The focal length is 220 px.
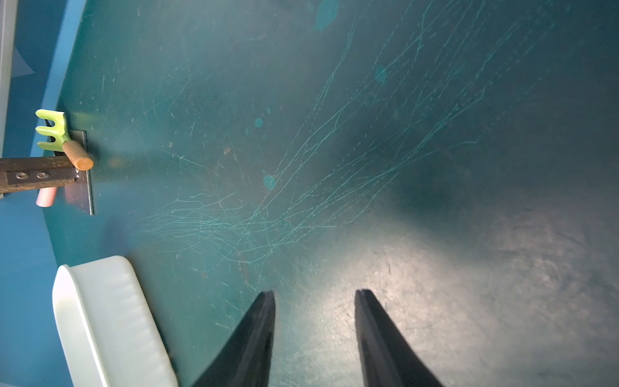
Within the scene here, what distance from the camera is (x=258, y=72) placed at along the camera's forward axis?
175mm

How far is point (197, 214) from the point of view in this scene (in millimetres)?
235

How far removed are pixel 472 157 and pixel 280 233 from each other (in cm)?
13.6

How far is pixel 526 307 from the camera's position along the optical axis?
0.105 meters

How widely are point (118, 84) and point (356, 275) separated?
1.265ft

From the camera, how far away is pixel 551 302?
100 millimetres

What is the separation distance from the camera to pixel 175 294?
277 millimetres

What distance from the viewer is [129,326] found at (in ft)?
0.936

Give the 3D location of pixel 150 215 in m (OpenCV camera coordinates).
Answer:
(-0.212, 0.039, 0.290)

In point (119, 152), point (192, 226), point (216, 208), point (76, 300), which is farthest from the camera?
point (119, 152)

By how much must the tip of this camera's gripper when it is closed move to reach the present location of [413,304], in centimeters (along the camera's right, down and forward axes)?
(6.3, 1.7, 3.6)

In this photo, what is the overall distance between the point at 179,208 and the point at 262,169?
0.449 feet

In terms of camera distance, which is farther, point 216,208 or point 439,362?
point 216,208

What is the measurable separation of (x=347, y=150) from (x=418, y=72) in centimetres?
5.6

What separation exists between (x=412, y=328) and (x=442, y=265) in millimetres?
43

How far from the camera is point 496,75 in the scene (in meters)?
0.103

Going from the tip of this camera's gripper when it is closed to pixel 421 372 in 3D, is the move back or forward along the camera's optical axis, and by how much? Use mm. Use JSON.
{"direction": "back", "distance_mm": 37}

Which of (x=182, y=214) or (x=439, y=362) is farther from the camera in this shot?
(x=182, y=214)

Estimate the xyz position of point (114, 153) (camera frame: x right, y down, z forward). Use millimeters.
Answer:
(-297, -44, 331)

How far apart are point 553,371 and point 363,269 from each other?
9.4cm

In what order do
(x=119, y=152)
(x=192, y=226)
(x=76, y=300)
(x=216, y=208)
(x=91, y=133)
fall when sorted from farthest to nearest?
(x=91, y=133), (x=119, y=152), (x=76, y=300), (x=192, y=226), (x=216, y=208)

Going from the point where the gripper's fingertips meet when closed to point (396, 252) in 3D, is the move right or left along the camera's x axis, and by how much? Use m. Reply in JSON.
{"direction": "right", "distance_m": 0.053}

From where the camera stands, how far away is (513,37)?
0.323 ft

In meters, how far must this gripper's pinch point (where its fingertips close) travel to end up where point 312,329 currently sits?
0.094

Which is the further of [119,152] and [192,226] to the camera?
[119,152]

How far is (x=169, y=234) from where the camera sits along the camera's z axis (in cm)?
26.9

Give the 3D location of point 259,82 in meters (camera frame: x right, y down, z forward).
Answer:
(-0.040, -0.077, 0.176)
